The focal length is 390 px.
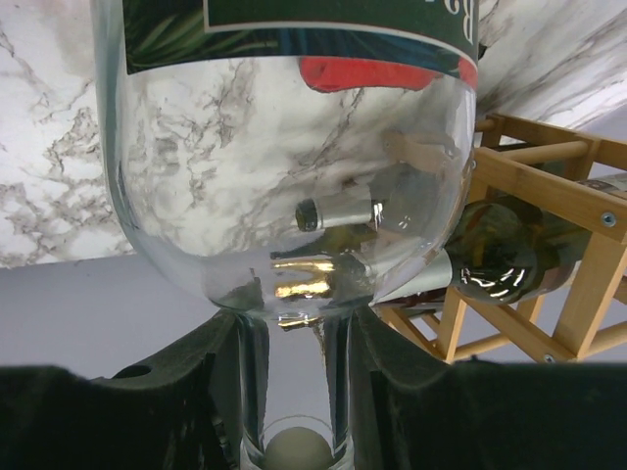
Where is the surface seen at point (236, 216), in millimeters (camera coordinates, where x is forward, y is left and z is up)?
(78, 16, 4)

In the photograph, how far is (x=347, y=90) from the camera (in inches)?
2.59

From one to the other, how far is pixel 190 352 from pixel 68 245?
18.26 inches

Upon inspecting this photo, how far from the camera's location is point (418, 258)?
0.313 feet

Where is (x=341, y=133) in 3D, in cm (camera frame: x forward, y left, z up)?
(7.1, -0.5, 1.9)

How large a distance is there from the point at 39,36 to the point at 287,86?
201 mm

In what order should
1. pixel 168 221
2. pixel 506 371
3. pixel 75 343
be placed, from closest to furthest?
pixel 506 371 < pixel 168 221 < pixel 75 343

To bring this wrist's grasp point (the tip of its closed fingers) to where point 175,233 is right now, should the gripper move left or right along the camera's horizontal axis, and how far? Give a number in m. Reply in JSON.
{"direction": "left", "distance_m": 0.025}

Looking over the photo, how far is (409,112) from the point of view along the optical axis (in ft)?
0.240

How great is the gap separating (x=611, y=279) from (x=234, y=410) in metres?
0.226

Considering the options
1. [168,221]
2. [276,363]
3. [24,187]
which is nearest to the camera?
[168,221]

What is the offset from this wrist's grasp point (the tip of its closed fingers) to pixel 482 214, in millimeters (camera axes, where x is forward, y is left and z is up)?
(100, -114, 34)

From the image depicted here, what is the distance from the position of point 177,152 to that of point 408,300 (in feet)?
1.180

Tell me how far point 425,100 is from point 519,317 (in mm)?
254

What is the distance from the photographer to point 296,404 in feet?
0.357

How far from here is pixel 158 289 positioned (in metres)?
0.594

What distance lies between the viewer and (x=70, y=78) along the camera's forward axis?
0.221m

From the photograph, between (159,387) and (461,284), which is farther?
(461,284)

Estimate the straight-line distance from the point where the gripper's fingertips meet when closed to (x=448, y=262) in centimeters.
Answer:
12.6

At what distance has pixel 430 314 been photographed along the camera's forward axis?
0.408m

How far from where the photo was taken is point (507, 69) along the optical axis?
13.16 inches

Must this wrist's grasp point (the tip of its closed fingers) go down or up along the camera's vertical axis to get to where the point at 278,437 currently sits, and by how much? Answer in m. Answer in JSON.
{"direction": "down", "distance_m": 0.038}

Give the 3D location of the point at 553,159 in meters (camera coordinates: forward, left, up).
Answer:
(0.308, -0.192, 0.064)

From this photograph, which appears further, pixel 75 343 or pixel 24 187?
pixel 75 343

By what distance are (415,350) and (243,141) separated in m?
0.054

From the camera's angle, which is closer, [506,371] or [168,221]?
[506,371]

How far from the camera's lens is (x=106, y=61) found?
0.248ft
